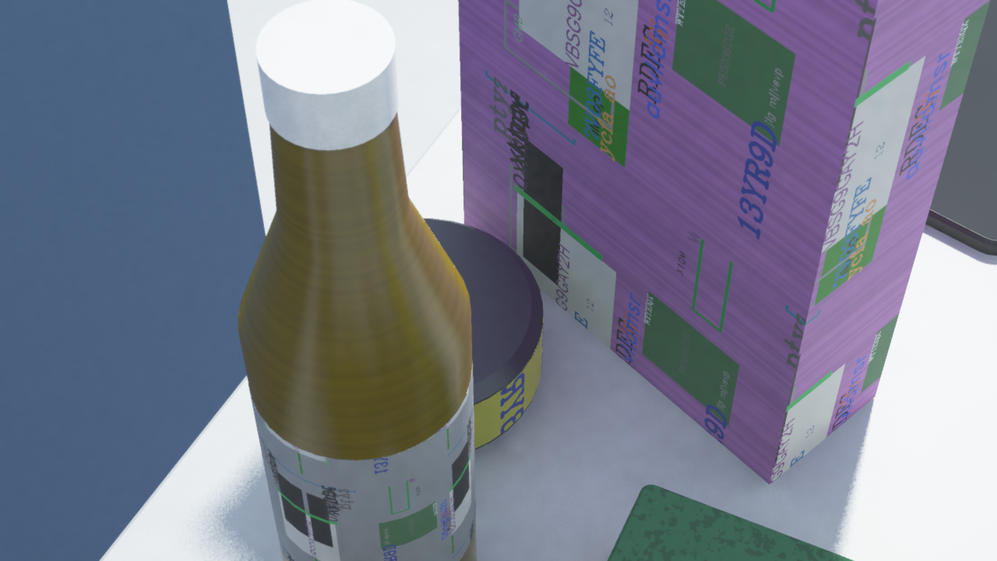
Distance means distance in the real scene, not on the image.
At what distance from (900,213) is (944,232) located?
14.5cm

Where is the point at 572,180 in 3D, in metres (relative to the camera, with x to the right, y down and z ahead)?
(0.024, -0.033, 0.560)

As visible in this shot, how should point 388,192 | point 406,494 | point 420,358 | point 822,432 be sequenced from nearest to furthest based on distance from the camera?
point 388,192, point 420,358, point 406,494, point 822,432

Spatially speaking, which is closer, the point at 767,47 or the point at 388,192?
the point at 388,192

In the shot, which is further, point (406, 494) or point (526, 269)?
point (526, 269)

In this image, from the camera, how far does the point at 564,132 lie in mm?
547

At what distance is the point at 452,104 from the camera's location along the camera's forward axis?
66.63 inches

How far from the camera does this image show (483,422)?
1.844 ft

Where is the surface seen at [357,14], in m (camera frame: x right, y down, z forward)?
(-0.031, -0.058, 0.373)

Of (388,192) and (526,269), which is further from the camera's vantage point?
(526,269)

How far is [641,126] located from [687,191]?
0.024 m

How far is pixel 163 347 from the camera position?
118.4 cm

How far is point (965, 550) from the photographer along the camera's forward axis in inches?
21.72

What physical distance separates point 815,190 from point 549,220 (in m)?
0.143

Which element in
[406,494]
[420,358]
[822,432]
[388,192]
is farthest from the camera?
[822,432]

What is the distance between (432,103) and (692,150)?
1.211 m

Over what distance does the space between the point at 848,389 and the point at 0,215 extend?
1.836 ft

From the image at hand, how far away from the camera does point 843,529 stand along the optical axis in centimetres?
55.7

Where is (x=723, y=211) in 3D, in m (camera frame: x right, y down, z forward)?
(0.066, -0.020, 0.501)

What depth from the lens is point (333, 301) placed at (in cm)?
40.4

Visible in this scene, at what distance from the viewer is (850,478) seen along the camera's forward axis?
1.867 feet

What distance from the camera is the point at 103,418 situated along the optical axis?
114.7cm

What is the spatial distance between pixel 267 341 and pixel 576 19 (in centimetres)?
15.1
